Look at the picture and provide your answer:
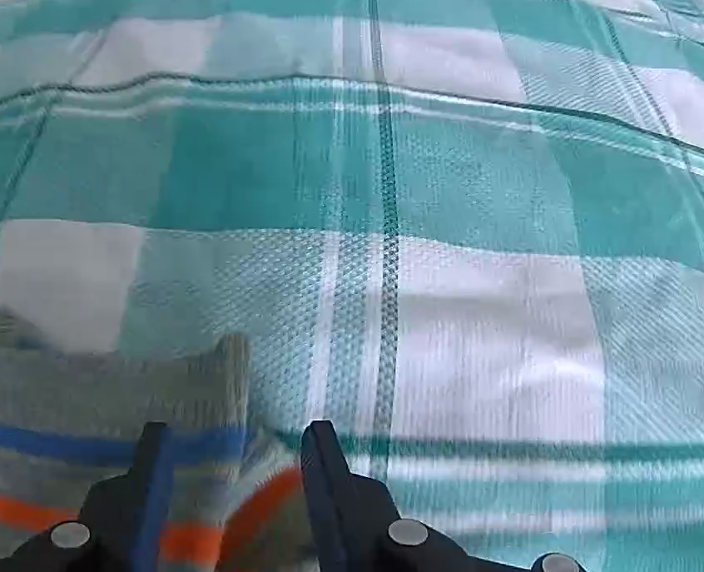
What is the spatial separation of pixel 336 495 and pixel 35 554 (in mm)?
55

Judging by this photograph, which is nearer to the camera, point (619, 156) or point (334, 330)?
point (334, 330)

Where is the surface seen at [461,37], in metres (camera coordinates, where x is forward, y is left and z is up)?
(0.261, -0.068, 0.137)

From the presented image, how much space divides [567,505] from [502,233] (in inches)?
3.79

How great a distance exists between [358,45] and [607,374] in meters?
0.196

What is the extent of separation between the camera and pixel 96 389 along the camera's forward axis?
144 millimetres

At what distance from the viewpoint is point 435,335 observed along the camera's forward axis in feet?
0.525

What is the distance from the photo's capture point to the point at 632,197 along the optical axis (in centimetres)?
19.9

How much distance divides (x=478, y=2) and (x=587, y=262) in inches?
8.19

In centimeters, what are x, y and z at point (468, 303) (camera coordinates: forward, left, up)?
(16.6, -3.9, -0.5)

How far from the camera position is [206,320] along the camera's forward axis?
0.521ft

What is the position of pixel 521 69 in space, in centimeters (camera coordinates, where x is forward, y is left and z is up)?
(24.7, -9.5, 11.3)

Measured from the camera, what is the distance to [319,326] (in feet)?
0.523

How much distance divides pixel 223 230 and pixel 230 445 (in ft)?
0.258

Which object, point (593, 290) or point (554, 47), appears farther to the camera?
point (554, 47)

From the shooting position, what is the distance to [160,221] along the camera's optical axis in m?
0.180

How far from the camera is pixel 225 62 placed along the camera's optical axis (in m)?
0.239

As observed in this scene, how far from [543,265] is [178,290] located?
129 mm

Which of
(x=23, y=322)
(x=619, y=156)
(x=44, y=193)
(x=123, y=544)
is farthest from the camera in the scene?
(x=619, y=156)

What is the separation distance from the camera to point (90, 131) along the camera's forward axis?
0.208 m

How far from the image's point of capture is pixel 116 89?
22.7 centimetres

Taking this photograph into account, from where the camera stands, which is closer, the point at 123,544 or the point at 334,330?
the point at 123,544

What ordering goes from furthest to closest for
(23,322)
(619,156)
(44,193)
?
1. (619,156)
2. (44,193)
3. (23,322)
